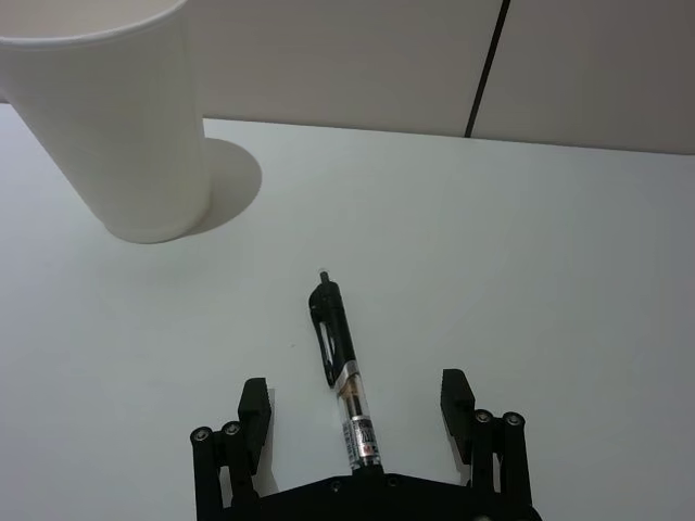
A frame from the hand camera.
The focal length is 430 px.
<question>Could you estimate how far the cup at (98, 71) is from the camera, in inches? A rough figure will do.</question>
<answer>About 6 inches from the camera.</answer>
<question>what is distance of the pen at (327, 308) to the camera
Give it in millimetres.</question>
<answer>Approximately 203 millimetres.</answer>
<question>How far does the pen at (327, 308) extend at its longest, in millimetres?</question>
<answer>Maybe 85 millimetres.</answer>
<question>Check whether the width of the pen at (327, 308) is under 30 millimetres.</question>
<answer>Yes</answer>
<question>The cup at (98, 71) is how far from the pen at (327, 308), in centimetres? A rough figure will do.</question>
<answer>Looks like 13 centimetres.</answer>
